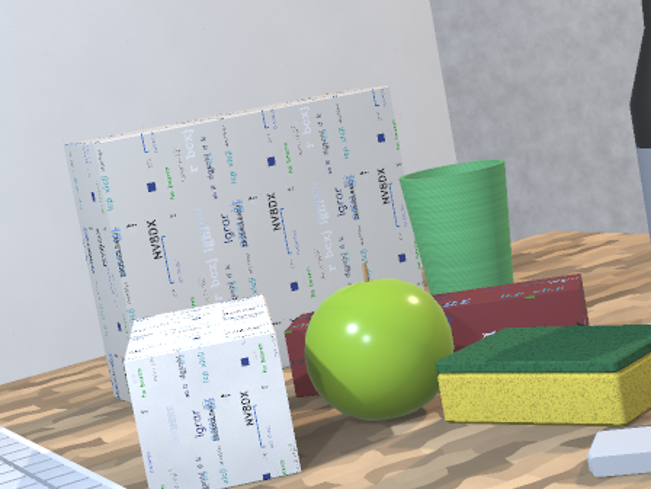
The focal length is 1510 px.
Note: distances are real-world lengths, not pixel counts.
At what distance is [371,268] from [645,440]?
0.38 metres

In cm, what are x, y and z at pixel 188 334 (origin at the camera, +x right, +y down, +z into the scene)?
(-6.7, 4.4, 75.1)

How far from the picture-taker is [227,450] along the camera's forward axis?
28.39 inches

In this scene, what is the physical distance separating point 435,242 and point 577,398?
0.23 metres

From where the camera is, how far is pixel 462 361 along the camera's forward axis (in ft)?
2.46

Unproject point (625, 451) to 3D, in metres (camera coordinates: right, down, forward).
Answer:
(0.125, 0.087, 0.628)

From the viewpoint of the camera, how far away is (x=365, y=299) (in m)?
0.77

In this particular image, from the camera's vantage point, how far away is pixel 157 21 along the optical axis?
130.4 centimetres

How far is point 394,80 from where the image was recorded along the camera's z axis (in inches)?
56.03

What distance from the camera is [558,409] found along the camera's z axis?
717mm

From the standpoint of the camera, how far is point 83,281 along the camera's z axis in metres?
1.28

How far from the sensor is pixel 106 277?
3.076 ft
